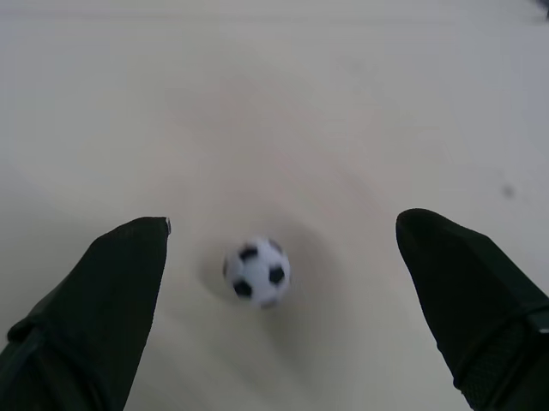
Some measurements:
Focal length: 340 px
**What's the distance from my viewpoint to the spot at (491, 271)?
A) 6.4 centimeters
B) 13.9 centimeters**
A)

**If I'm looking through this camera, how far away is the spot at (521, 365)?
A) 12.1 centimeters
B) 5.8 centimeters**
B)

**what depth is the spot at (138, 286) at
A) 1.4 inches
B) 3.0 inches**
B)

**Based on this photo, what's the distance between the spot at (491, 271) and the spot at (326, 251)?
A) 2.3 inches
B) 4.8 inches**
A)

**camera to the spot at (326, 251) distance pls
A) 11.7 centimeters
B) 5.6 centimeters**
A)

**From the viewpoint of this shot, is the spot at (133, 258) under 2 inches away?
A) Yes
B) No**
B)

